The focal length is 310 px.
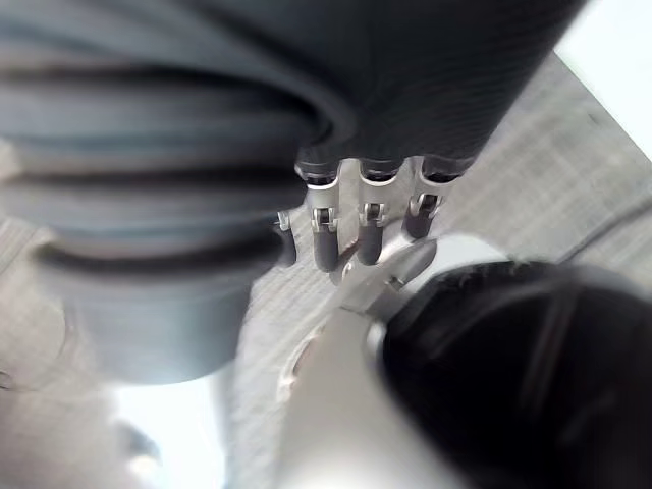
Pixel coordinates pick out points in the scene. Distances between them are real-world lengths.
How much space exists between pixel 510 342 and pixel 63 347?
103.0 centimetres

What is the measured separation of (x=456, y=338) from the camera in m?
0.14

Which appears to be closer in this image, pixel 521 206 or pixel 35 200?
pixel 35 200

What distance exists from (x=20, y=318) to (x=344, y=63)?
1.09 m

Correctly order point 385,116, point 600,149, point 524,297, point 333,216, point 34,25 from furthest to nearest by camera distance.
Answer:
point 600,149
point 333,216
point 524,297
point 385,116
point 34,25

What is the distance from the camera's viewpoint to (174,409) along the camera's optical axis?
0.13 m

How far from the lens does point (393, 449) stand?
80mm

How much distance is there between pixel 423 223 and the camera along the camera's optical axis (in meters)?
0.20

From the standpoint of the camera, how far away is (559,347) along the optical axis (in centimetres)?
12.9

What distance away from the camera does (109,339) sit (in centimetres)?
8.6

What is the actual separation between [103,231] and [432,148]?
3.99 inches

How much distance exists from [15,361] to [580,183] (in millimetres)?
1475

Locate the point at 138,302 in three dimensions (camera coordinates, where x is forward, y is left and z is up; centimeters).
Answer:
(7.1, 4.1, -1.0)

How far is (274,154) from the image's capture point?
63 millimetres

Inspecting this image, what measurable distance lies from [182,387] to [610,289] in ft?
0.65

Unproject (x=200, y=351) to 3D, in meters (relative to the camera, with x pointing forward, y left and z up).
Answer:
(0.091, 0.035, -0.028)

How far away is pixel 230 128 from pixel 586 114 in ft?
2.83

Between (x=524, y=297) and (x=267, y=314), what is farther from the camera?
(x=267, y=314)

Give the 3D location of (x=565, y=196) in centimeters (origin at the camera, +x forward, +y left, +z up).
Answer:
(67.6, -54.6, 13.4)

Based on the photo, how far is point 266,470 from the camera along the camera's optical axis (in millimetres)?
838

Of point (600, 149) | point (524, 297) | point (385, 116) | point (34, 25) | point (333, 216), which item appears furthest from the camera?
point (600, 149)

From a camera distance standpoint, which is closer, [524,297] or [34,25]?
[34,25]

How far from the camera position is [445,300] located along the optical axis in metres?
0.15
